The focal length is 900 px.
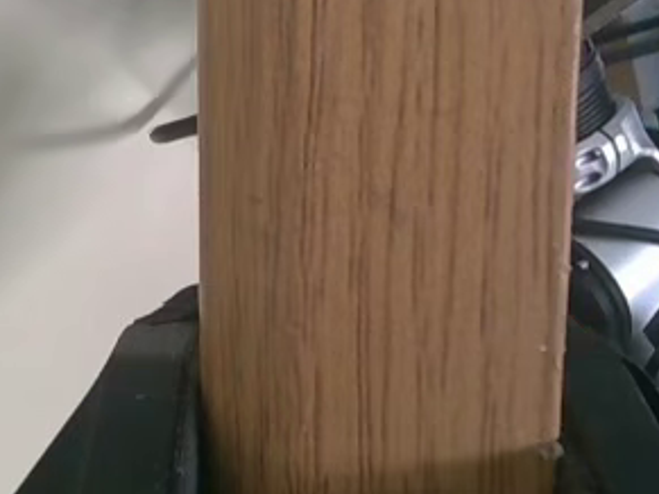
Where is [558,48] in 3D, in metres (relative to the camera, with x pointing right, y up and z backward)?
(0.017, 0.015, -0.068)

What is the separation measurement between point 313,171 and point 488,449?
0.082 feet

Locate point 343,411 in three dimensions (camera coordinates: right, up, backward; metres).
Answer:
(0.001, -0.013, -0.068)

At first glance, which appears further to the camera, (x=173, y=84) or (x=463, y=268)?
(x=173, y=84)

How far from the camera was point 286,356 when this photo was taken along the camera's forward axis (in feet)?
0.22

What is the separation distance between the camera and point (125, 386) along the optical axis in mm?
72

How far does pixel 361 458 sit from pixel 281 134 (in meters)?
0.03

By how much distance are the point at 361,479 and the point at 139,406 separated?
0.02 m

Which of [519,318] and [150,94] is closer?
[519,318]

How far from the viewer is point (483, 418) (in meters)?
0.07

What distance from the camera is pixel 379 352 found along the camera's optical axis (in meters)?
0.07

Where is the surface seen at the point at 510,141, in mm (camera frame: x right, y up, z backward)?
(13, 8, -67)

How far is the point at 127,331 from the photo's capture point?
0.08 meters

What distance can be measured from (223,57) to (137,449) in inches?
1.21

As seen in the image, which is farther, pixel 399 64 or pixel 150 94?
pixel 150 94

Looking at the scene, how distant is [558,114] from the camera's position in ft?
0.22

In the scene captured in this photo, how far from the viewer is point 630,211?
0.34 metres

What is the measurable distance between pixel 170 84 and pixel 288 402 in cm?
24.8

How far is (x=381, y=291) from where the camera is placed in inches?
2.67

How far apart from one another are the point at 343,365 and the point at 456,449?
11mm

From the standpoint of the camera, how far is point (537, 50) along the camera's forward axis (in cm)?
6.7
